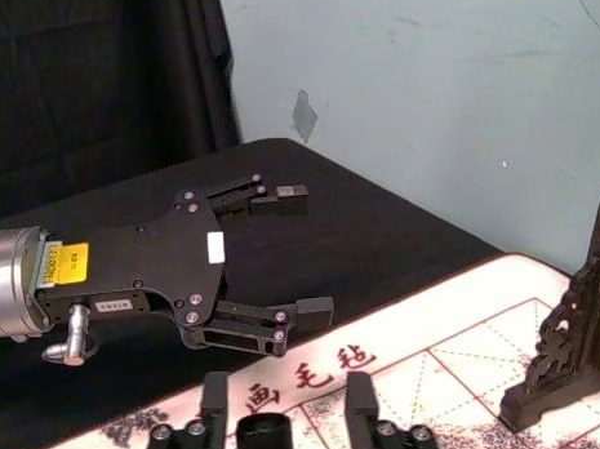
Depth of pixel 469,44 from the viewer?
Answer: Around 43.7 cm.
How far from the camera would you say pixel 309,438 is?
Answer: I'd estimate 31.2 cm.
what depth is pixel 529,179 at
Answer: 42.9 cm from the camera.
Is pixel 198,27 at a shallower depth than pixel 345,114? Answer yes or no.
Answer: no
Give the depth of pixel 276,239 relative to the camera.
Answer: It's roughly 52.2 cm from the lens.
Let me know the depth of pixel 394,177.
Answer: 58.5 cm or so.
